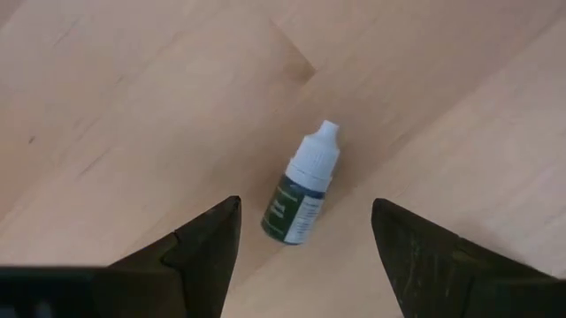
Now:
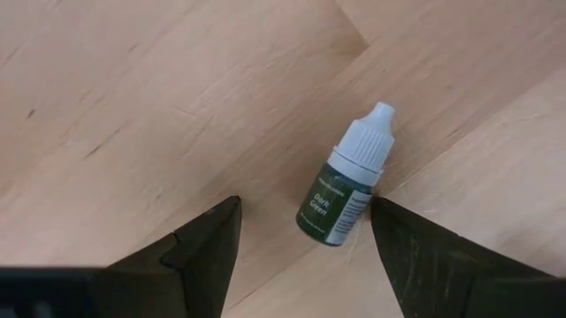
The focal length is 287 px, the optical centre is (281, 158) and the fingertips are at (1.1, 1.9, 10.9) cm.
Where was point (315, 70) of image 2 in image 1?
[273, 92]
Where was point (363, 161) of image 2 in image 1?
[313, 171]
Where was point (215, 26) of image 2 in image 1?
[190, 57]
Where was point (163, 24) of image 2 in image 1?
[147, 57]
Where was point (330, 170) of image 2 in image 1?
[286, 180]
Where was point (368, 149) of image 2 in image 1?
[317, 160]
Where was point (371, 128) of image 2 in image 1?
[319, 143]
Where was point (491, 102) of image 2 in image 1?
[427, 114]
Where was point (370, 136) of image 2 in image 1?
[317, 150]
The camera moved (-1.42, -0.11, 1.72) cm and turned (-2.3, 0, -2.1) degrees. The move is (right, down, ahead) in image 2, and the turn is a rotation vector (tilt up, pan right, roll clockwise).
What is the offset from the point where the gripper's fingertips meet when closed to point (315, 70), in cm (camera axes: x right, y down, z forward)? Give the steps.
Match in image 1: (273, 92)
Lens distortion: small
Corrected for the turn = (273, 92) rotated by (2.3, 0, 2.1) degrees = (276, 80)
Shift in x = 276 - 315 = -39 px
Pixels from centre = 276 - 281 = -5 px
Depth = (focal length * move right - pixels from centre * move ahead) / shift = (287 * (-1.42) - (-5) * 1.72) / (-39) = (-407.54 - (-8.6)) / (-39) = -398.94 / (-39) = 10.2 cm
Right of the camera = (x - centre x) * depth / focal length = (315 - 281) * 10.2 / 287 = 1.2 cm
Down from the camera = (y - centre y) * depth / focal length = (70 - 158) * 10.2 / 287 = -3.1 cm
Offset = (right, down, depth) - fingertips = (1.2, -3.1, 10.2) - (1.1, 1.9, 10.9) = (0.1, -5.0, -0.7) cm
Would closing now pinch that exact spot? no
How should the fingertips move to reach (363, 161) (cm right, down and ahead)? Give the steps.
Match in image 1: (313, 171)
Lens distortion: small
Corrected for the turn = (313, 171) rotated by (2.3, 0, 2.1) degrees = (313, 161)
Shift in x = 313 - 363 = -50 px
Pixels from centre = 313 - 281 = 32 px
Depth = (focal length * move right - pixels from centre * move ahead) / shift = (287 * (-1.42) - 32 * 1.72) / (-50) = (-407.54 - 55.04) / (-50) = -462.58 / (-50) = 9.3 cm
Right of the camera = (x - centre x) * depth / focal length = (363 - 281) * 9.3 / 287 = 2.7 cm
Down from the camera = (y - centre y) * depth / focal length = (161 - 158) * 9.3 / 287 = 0.1 cm
Offset = (right, down, depth) - fingertips = (2.7, 0.1, 9.3) - (1.1, 1.9, 10.9) = (1.6, -1.8, -1.6) cm
Would closing now pinch that exact spot? no
